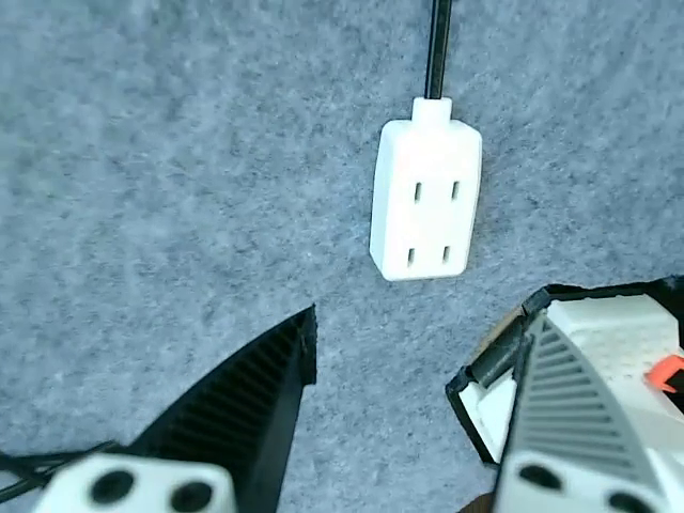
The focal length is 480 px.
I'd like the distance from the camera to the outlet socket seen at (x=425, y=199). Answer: 145 millimeters
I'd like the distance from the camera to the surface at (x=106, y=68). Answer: 129 millimeters
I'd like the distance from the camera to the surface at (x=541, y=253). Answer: 190 millimeters
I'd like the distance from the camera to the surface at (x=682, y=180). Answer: 181 millimeters
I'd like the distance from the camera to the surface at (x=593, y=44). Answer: 147 millimeters
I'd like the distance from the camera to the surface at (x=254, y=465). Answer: 82 millimeters
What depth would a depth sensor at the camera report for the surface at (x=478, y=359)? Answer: 219 millimeters
